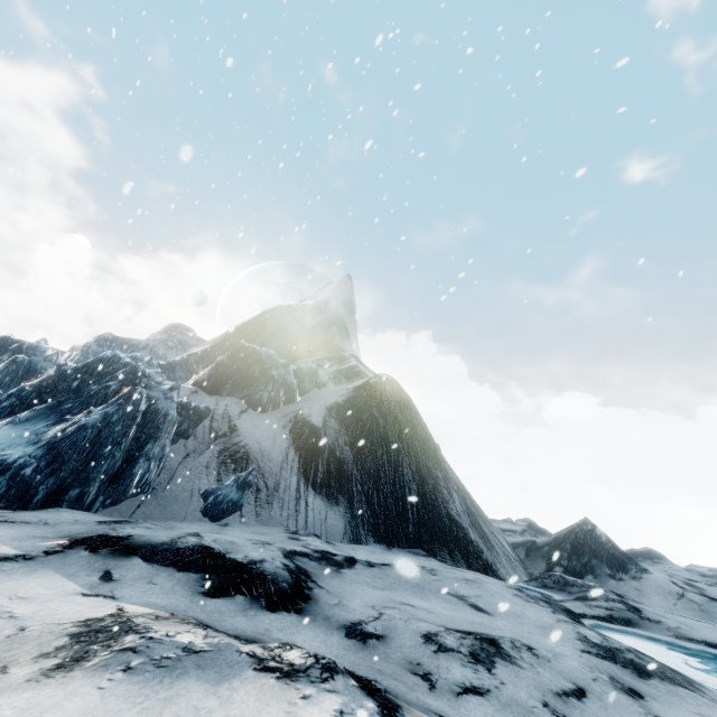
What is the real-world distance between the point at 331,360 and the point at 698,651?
1053 inches

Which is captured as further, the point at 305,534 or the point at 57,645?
the point at 305,534

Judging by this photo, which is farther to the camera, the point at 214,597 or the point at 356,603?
the point at 356,603

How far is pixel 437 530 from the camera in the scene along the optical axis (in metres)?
17.2

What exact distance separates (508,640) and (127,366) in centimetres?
1723

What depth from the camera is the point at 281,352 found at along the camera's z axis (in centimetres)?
3916

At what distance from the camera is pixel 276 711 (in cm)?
270

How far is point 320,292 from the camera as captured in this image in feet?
182

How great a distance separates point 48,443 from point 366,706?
1297 centimetres

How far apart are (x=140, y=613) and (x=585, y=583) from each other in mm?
19571

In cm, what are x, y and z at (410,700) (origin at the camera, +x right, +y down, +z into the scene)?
(54, 358, 375)

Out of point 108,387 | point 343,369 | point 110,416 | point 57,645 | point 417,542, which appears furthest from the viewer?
point 343,369

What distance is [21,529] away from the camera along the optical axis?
23.7 ft

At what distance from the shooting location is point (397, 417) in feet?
72.8

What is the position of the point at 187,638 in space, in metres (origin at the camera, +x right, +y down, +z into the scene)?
(-1.75, 2.86, 3.67)

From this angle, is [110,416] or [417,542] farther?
[417,542]

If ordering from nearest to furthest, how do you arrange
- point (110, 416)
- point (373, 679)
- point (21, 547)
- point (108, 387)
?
point (373, 679) < point (21, 547) < point (110, 416) < point (108, 387)

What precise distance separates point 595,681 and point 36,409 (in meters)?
17.3

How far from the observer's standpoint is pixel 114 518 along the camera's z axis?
10.9 meters

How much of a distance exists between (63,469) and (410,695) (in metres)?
12.0

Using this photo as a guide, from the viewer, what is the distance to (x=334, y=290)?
5347 cm

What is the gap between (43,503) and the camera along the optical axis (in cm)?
1022

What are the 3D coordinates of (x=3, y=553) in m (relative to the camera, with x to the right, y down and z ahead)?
(-5.75, 3.17, 5.82)
